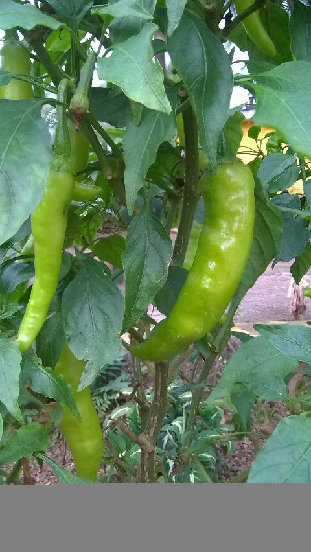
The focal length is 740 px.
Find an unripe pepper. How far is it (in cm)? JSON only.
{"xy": [48, 230], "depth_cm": 44.7}
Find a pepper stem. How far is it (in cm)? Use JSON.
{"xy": [62, 121], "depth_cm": 42.5}
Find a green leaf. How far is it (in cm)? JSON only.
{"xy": [203, 78], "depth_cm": 37.5}
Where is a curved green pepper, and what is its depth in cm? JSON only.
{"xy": [210, 262], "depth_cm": 45.6}
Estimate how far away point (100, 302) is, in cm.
49.6
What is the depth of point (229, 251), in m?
0.449
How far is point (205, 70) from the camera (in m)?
0.374
